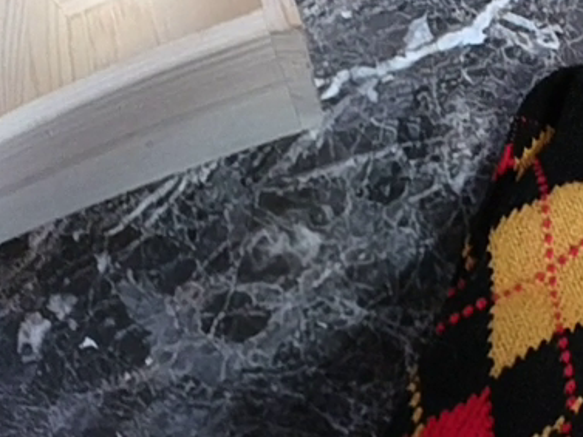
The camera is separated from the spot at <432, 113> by 15.3 centimetres.
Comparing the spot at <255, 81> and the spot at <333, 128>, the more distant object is the spot at <333, 128>.
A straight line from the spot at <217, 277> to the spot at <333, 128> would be 5.5 centimetres long.
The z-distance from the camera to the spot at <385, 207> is 14.8 centimetres.
